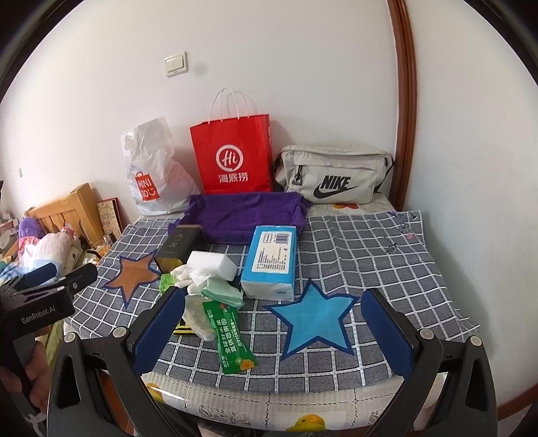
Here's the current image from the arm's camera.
Query: Would you mind estimating how wide the tissue pack at x=268, y=278 is?
A) 9 cm B) 16 cm
Result: A
Query: So how far away from us is the brown star at x=135, y=272 in this picture?
A) 43 cm B) 90 cm C) 21 cm
Result: A
Query: If I drew a straight line from the blue star at x=314, y=317 to the brown star at x=135, y=272, how long would it be?
A) 24 cm B) 44 cm C) 13 cm
Result: B
